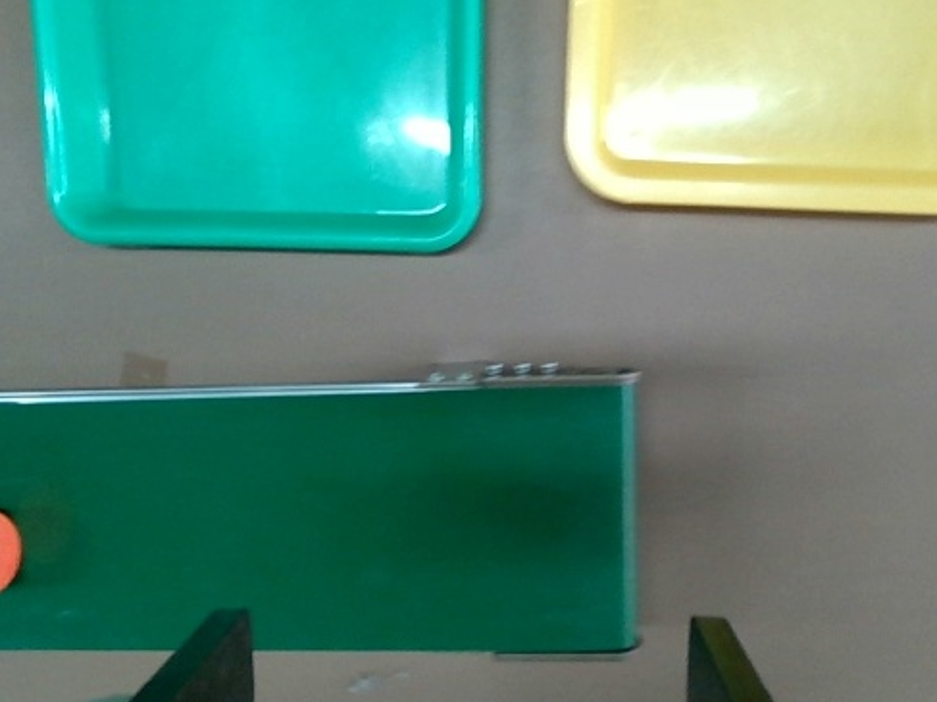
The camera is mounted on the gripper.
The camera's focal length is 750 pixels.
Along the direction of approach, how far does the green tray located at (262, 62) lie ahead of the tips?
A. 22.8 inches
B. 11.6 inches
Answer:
B
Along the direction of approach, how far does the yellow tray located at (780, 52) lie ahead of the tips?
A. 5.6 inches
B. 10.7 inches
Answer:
B
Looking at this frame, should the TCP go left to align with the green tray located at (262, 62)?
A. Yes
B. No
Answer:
A
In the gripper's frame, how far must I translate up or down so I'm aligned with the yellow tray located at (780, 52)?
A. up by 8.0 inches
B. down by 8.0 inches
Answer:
A
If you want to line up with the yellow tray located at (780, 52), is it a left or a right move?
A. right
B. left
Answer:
A
